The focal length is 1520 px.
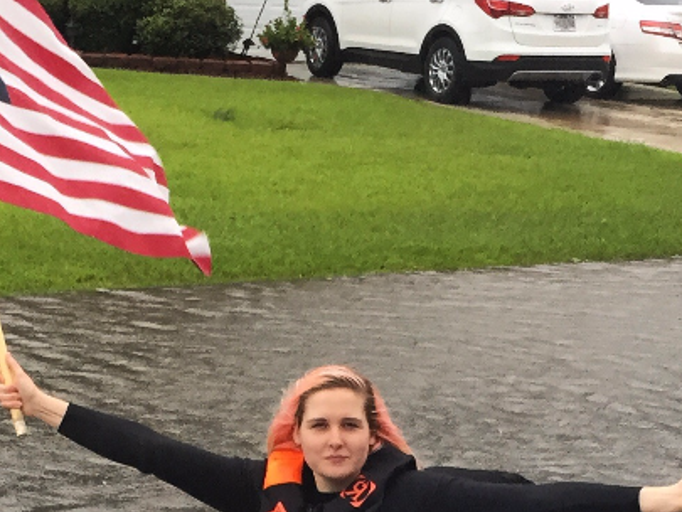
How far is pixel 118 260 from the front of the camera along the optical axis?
9.20 meters

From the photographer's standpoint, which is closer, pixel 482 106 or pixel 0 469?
pixel 0 469

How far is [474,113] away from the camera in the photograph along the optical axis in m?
16.1

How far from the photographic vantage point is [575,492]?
341cm

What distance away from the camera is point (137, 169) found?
405 cm

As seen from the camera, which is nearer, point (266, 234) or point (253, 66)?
point (266, 234)

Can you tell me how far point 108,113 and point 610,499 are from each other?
170 cm

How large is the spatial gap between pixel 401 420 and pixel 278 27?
40.8 ft

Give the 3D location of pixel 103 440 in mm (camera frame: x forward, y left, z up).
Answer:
(3672, 573, -445)

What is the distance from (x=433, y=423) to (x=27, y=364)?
192 cm

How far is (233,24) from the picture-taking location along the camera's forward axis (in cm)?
1870

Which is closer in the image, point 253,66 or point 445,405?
point 445,405

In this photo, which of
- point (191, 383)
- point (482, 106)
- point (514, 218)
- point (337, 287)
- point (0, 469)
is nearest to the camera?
point (0, 469)

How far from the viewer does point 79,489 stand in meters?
5.60

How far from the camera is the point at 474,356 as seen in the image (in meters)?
7.51

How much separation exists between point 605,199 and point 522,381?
462cm

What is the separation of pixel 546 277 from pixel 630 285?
0.50 metres

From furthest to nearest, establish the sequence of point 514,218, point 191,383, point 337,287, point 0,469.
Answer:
point 514,218, point 337,287, point 191,383, point 0,469

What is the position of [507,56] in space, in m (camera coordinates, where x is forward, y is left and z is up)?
(16.17, -1.76, 2.11)

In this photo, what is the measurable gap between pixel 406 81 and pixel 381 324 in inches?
445

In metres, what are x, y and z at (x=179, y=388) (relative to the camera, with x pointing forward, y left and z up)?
(6.75, 0.72, -0.59)

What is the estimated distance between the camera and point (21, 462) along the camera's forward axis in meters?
5.84

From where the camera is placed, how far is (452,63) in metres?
16.7
